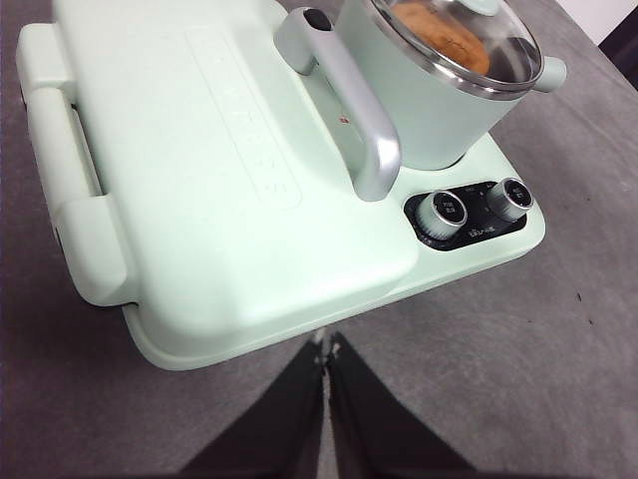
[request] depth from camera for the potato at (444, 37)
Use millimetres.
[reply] Roughly 333 millimetres
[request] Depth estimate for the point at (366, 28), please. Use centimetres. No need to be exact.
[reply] Roughly 31 centimetres
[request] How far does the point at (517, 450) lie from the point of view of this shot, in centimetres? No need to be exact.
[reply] Roughly 34 centimetres
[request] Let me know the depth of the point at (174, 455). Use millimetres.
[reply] Roughly 255 millimetres
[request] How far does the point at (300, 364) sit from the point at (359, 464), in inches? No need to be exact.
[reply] Roughly 1 inch
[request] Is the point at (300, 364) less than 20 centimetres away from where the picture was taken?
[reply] Yes
